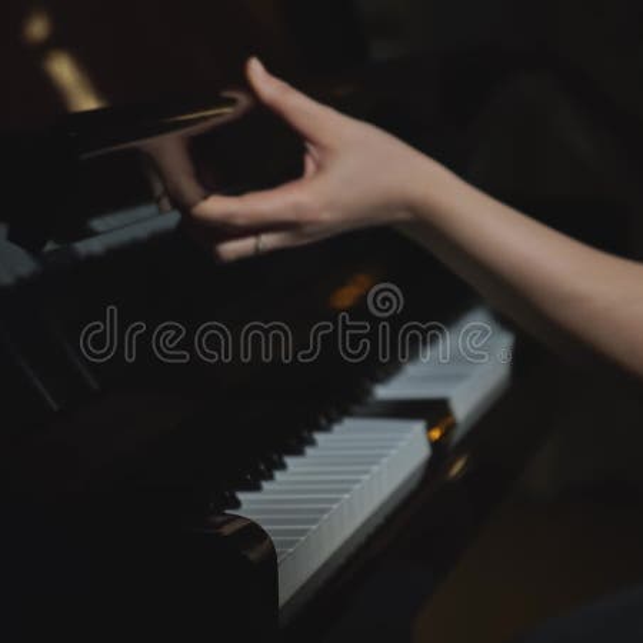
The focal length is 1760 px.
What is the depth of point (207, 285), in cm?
205.8
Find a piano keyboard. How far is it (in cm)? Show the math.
Location: (370, 459)
Edges: (276, 550), (507, 330)
Span in pixels = √((507 − 276)² + (550 − 330)²) = 319 px
Physical span ≈ 35.0 cm
Distance = focal length × physical span ÷ span in pixels = 1760 × 35.0 ÷ 319 = 193.1 cm
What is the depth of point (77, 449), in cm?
174.9
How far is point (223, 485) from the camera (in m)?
1.84
